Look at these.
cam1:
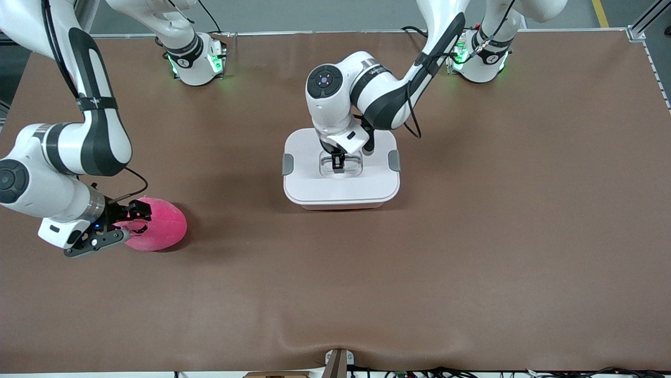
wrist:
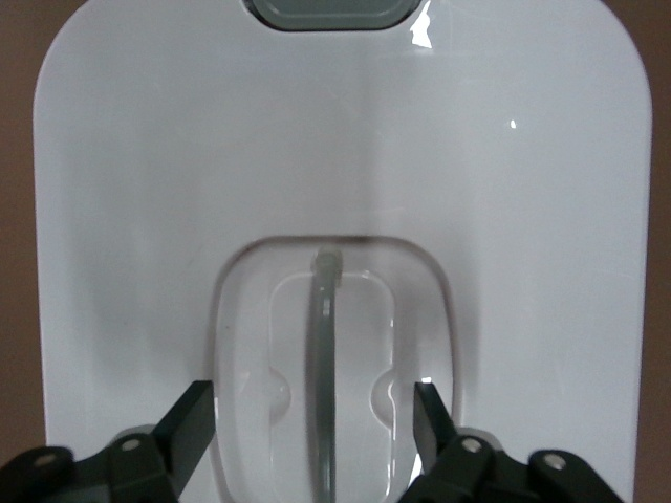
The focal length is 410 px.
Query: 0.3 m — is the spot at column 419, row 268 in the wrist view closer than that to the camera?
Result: Yes.
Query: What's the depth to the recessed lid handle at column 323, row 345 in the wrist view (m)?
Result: Its depth is about 0.155 m.
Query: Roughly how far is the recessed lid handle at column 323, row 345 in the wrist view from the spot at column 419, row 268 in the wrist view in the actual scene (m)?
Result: ~0.047 m
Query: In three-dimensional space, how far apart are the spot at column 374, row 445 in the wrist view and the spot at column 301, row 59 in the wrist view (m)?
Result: I get 0.146 m.
